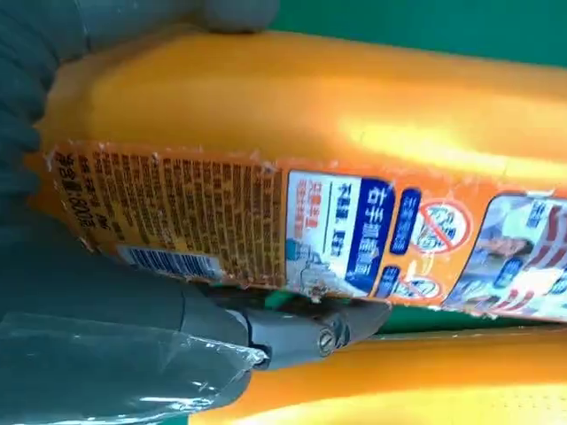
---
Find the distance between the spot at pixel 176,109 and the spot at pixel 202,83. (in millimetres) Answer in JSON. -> {"value_mm": 8}
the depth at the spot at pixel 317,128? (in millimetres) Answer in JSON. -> {"value_mm": 82}
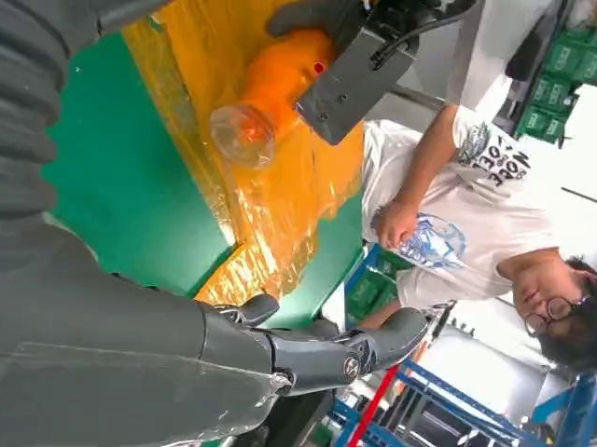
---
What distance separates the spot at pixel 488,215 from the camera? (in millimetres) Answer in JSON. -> {"value_mm": 871}
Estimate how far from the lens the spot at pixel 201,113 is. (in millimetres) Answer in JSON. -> {"value_mm": 399}
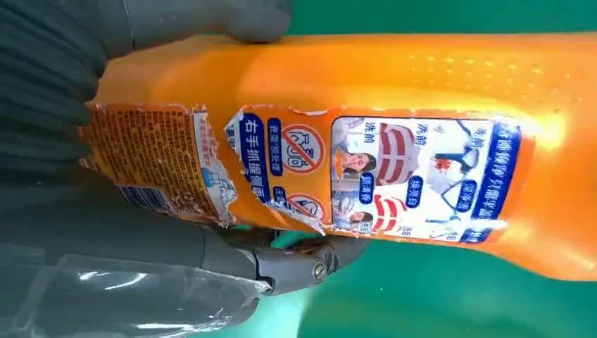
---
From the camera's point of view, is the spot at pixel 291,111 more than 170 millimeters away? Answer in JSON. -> {"value": false}
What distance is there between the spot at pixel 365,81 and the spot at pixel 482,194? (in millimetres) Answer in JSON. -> {"value_mm": 45}
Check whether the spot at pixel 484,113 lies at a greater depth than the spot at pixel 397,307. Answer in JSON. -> {"value": false}
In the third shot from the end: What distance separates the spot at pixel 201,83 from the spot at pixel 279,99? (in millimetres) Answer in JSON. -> {"value_mm": 18}
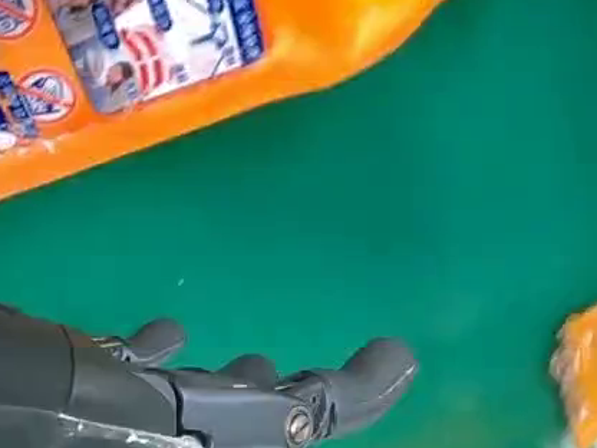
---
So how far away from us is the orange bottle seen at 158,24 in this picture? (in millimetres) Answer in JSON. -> {"value_mm": 160}
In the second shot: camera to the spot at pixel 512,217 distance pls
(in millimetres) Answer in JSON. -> {"value_mm": 850}
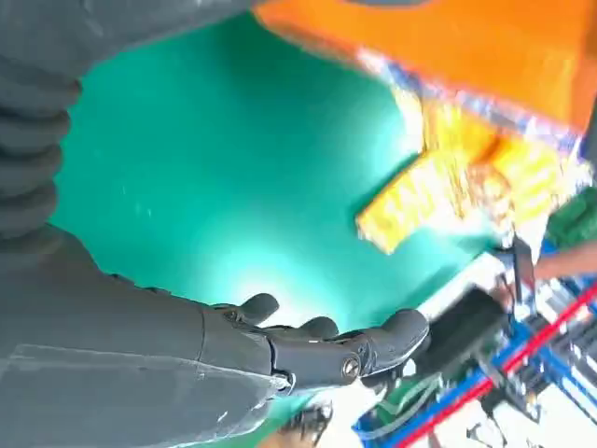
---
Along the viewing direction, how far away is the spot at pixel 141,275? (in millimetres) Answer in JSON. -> {"value_mm": 335}
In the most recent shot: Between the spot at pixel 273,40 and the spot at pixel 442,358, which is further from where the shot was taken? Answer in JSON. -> {"value": "spot at pixel 442,358"}
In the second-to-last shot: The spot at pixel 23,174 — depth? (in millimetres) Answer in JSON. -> {"value_mm": 178}
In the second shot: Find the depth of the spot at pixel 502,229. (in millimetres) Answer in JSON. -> {"value_mm": 864}
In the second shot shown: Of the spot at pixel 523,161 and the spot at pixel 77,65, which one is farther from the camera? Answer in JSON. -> {"value": "spot at pixel 523,161"}
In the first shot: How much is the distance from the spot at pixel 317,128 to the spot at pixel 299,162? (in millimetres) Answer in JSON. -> {"value_mm": 8}
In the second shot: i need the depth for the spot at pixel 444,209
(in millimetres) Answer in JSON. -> {"value_mm": 917}
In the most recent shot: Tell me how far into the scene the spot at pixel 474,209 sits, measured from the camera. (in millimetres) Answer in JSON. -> {"value_mm": 615}
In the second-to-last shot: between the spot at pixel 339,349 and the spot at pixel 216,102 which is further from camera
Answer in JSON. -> {"value": "spot at pixel 339,349"}
